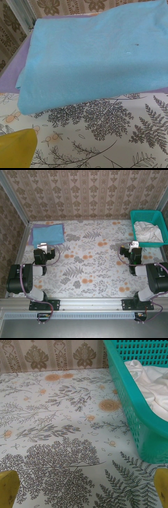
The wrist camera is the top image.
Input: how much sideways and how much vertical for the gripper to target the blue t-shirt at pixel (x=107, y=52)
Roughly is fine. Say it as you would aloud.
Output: One centimetre to the right; three centimetres up.
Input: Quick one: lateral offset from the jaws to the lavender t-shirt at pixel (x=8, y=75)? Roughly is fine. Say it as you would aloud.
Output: Fifteen centimetres to the left.
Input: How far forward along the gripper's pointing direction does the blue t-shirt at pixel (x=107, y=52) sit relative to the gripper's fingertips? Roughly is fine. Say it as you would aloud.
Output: Twelve centimetres.
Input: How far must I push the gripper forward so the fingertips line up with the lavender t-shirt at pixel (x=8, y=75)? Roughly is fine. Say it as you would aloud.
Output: Thirteen centimetres.
